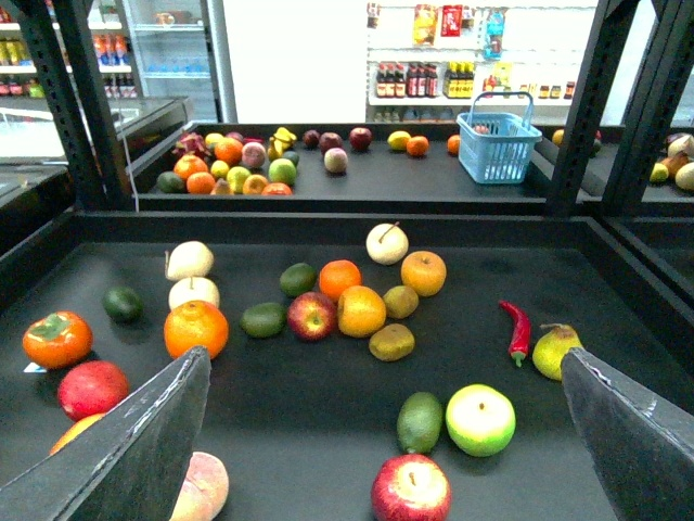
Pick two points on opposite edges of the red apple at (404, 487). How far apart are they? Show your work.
Physical size ~ 8.1 cm
Edge pixels: (372, 487), (450, 487)
Apparent size = 450 - 372 = 78 px
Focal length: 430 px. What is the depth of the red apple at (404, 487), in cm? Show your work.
Depth = focal length * physical size / apparent size = 430 * 8.1 / 78 = 44.7 cm
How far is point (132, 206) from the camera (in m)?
1.034
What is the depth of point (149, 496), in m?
0.076
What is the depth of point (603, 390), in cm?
8.5
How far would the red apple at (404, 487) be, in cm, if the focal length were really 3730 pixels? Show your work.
Depth = focal length * physical size / apparent size = 3730 * 8.1 / 78 = 387.3 cm
